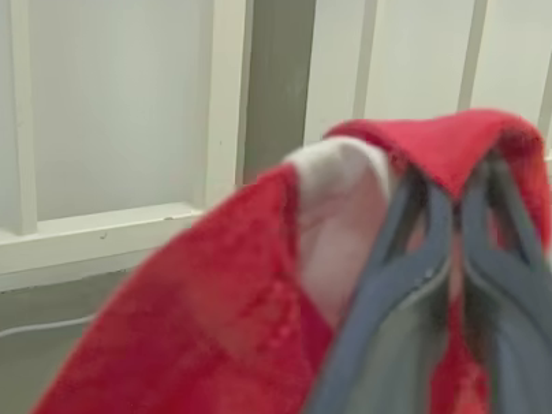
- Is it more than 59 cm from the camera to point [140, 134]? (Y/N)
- Y
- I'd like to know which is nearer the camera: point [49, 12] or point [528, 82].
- It's point [49, 12].
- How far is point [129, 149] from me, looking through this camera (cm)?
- 102.2 cm, roughly.
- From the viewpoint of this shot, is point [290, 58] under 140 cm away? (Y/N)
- Y
